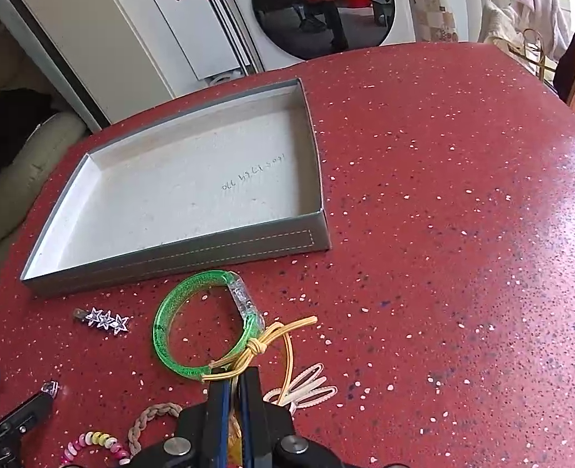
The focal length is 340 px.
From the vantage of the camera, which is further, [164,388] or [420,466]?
[164,388]

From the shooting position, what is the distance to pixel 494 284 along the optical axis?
0.184 metres

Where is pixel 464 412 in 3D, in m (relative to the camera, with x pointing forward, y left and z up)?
(0.142, -0.097, -0.085)

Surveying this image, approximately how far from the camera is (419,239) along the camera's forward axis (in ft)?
0.715

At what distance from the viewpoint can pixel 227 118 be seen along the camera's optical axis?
0.367m

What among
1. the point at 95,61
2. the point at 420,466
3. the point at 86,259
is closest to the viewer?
the point at 420,466

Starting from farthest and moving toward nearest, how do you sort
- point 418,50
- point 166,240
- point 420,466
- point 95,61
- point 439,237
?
point 95,61, point 418,50, point 166,240, point 439,237, point 420,466

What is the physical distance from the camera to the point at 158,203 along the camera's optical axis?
1.019ft

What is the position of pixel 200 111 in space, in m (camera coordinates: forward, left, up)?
(0.360, 0.093, 0.141)

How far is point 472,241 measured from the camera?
0.678 feet

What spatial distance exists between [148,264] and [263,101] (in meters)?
0.220

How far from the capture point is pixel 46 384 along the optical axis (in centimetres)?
20.7

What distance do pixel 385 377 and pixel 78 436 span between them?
8.27 inches

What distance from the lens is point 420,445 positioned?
138mm

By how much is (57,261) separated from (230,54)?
1.129m

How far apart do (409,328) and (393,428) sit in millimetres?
57

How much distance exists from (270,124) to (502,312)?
27.7cm

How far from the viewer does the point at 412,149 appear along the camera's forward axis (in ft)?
0.911

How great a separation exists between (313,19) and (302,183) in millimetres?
1062

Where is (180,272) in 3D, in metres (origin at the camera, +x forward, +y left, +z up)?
(0.244, 0.079, -0.027)

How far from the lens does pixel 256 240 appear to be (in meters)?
0.219

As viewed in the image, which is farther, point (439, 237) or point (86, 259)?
point (86, 259)
